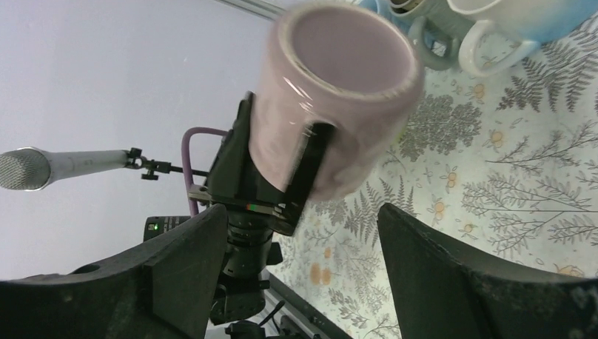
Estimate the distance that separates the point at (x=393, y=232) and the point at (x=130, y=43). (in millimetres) 820 mm
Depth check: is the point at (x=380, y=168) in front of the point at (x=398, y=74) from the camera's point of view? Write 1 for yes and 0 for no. 0
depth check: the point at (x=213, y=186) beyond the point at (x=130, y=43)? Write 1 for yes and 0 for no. 0
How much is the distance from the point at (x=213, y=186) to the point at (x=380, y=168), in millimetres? 289 mm
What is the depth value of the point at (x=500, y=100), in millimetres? 307 mm
